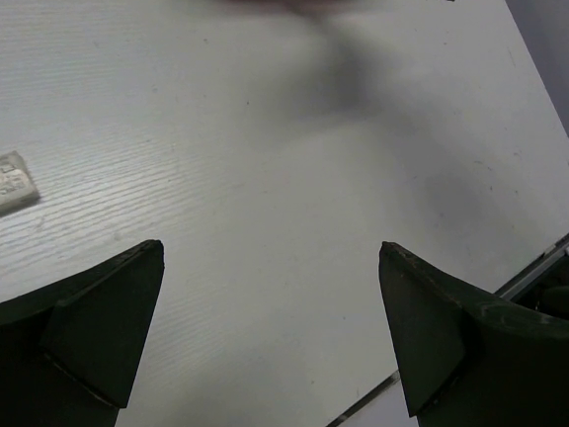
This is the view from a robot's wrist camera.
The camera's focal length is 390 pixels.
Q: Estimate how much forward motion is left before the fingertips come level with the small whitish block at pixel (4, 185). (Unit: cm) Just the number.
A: 7.7
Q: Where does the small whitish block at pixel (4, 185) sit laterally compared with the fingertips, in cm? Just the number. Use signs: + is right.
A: -16.7
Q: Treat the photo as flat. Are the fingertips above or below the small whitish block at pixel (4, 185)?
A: below
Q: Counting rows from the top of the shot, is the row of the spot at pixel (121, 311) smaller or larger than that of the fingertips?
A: larger
